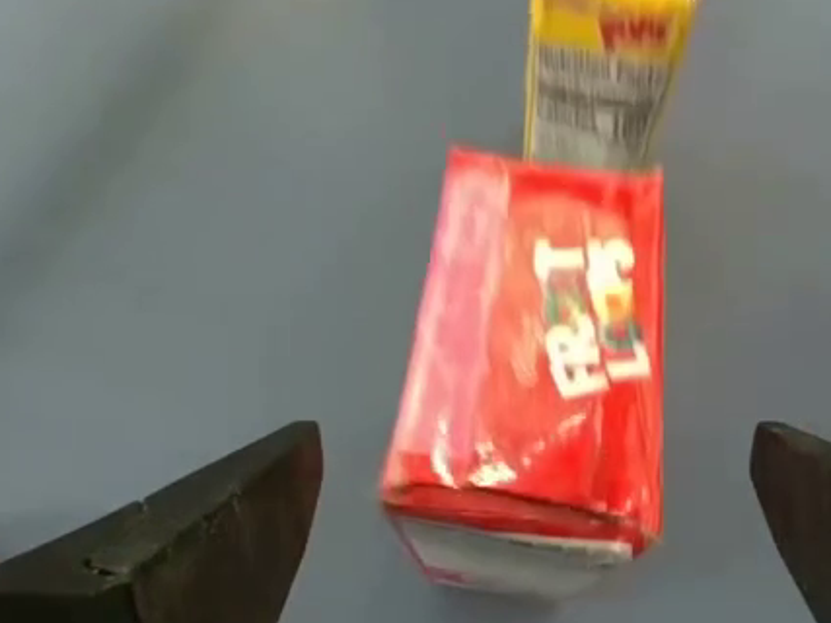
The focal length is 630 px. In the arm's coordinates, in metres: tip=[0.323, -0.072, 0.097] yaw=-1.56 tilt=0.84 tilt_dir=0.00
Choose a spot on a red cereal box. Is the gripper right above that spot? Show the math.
Red cereal box: at (522, 477)
Going straight down, the gripper lands at: (540, 449)
Offset right in the image ≈ -0.004 m
Offset up in the image ≈ -0.008 m
Image right, in the arm's axes = (cos(yaw), sin(yaw)) = (cos(-1.56), sin(-1.56)) = (0.011, -1.000)
Image up, in the arm's axes = (-sin(yaw), cos(yaw)) = (1.000, 0.011)
Move = offset right * image right + offset up * image up = -0.004 * (0.011, -1.000) + (-0.008) * (1.000, 0.011) = (-0.008, 0.004) m
Goal = tip + move = (0.323, -0.072) + (-0.008, 0.004) = (0.315, -0.068) m
Distance to move = sqrt((-0.008)^2 + 0.004^2) = 0.009 m
Lined up (within 0.02 m)? 0.009 < 0.02, so yes
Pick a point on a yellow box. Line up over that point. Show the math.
Yellow box: at (608, 28)
Going straight down, the gripper lands at: (540, 449)
Offset right in the image ≈ 0.022 m
Offset up in the image ≈ 0.109 m
Image right, in the arm's axes = (cos(yaw), sin(yaw)) = (cos(-1.56), sin(-1.56)) = (0.011, -1.000)
Image up, in the arm's axes = (-sin(yaw), cos(yaw)) = (1.000, 0.011)
Move = offset right * image right + offset up * image up = 0.022 * (0.011, -1.000) + 0.109 * (1.000, 0.011) = (0.109, -0.021) m
Goal = tip + move = (0.323, -0.072) + (0.109, -0.021) = (0.432, -0.093) m
Distance to move = sqrt(0.109^2 + (-0.021)^2) = 0.111 m
Lined up before the move (within 0.02 m)? 0.111 >= 0.02, so no
